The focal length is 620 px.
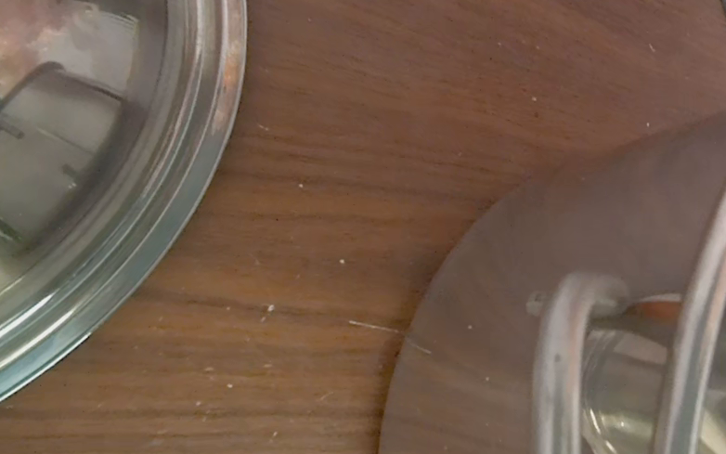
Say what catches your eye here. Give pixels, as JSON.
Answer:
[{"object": "pot", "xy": [528, 235]}]

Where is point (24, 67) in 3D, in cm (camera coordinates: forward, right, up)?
(23.3, -10.2, 4.9)

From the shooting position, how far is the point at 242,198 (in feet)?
0.830

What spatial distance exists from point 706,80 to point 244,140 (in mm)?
256

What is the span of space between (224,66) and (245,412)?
116 millimetres

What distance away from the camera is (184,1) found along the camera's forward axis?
246mm

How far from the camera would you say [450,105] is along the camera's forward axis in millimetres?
280

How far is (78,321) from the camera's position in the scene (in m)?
0.234

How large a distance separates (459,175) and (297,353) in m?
0.093

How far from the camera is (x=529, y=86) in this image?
11.49 inches

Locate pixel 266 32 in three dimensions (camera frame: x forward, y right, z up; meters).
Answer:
(0.260, -0.036, 0.072)

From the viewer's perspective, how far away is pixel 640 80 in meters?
0.312

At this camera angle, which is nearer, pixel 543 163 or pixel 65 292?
pixel 65 292

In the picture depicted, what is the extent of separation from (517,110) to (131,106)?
0.511ft

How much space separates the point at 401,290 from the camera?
0.876 feet

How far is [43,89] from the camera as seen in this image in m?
0.234

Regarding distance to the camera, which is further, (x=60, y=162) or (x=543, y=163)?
(x=543, y=163)
